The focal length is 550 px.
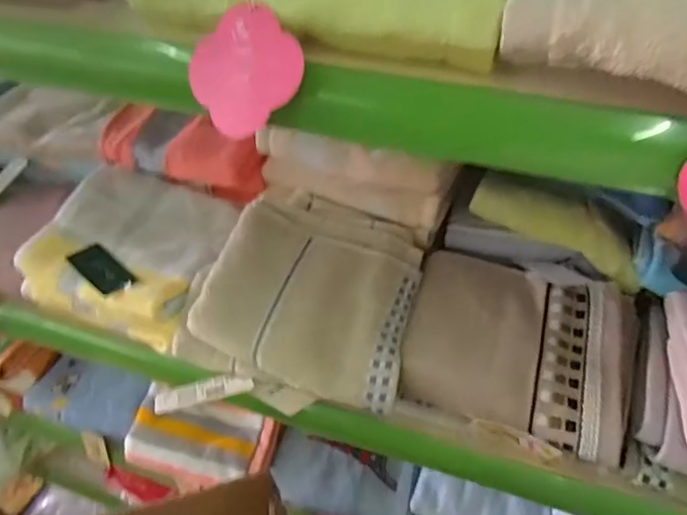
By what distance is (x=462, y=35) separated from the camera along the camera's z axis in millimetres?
226

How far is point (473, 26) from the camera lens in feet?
0.736

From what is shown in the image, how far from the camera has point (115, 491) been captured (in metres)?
1.046

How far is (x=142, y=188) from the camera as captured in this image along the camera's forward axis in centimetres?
60.4

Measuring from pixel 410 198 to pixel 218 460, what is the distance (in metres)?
0.445

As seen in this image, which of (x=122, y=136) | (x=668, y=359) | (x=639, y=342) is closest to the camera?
(x=668, y=359)

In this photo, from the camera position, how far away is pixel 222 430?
74.5 centimetres

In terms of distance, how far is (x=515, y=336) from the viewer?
45.9cm

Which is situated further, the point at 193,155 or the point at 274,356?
the point at 193,155

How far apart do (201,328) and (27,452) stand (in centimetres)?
87.1

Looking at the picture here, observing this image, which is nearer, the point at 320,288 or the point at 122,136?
the point at 320,288

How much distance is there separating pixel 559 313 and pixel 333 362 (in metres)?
0.199

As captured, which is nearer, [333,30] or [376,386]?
[333,30]

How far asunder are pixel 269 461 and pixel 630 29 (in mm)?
671

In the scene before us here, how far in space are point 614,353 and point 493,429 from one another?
4.70 inches

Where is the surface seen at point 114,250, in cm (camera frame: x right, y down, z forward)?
(-22.7, -0.6, 55.4)

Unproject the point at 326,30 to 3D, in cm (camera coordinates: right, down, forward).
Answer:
(-0.7, -10.0, 24.3)

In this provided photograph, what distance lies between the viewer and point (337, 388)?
1.490 ft

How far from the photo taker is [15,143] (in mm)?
663

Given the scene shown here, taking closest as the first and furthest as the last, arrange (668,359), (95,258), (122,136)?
(668,359), (95,258), (122,136)

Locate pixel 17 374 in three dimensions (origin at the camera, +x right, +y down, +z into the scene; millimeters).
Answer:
(-471, 170, 809)

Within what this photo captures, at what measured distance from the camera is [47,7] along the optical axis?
11.83 inches

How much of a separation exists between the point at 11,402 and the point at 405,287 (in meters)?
0.671
